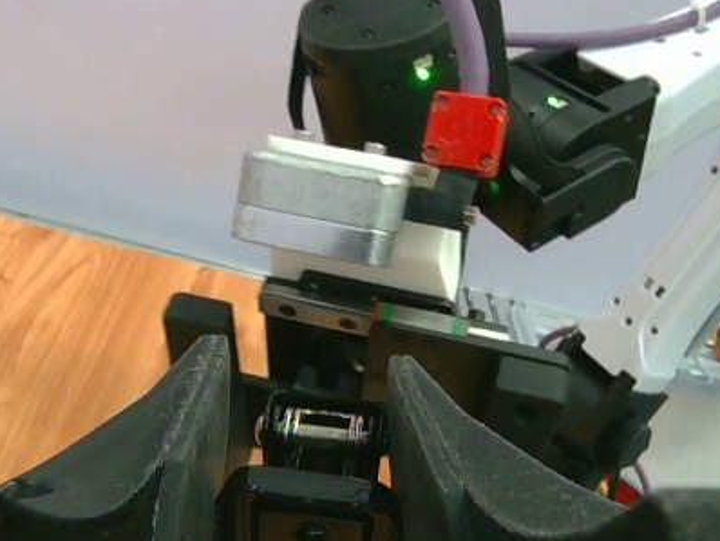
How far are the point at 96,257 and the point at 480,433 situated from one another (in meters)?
0.67

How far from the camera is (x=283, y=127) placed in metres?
0.77

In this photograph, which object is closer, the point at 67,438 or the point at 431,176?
the point at 431,176

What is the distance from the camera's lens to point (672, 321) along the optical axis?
0.49 metres

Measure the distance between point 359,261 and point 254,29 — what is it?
60.6 cm

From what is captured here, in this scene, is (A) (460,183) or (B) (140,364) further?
(B) (140,364)

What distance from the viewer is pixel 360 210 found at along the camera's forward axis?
0.560 ft

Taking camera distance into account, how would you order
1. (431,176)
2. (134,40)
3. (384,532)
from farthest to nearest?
1. (134,40)
2. (431,176)
3. (384,532)

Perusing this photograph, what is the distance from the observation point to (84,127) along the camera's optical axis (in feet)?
2.52

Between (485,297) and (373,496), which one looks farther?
(485,297)

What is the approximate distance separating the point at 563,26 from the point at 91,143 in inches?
20.41

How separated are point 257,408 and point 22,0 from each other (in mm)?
628

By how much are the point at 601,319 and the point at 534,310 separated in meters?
0.36

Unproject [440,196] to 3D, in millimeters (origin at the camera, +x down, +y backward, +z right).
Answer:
(-18, -178, 20)

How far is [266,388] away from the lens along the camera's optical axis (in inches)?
10.04

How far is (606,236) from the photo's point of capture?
0.84 metres

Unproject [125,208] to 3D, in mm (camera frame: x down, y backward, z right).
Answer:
(-72, -820, -276)

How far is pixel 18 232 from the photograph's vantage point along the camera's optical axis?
70.5 centimetres

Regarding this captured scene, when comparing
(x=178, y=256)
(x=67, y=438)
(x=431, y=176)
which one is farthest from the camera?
(x=178, y=256)

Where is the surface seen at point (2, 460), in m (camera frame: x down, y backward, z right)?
(0.132, -0.475, -0.249)

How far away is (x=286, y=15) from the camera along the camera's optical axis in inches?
27.97

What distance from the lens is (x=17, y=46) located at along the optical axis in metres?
0.72

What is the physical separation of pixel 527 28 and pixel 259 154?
614mm
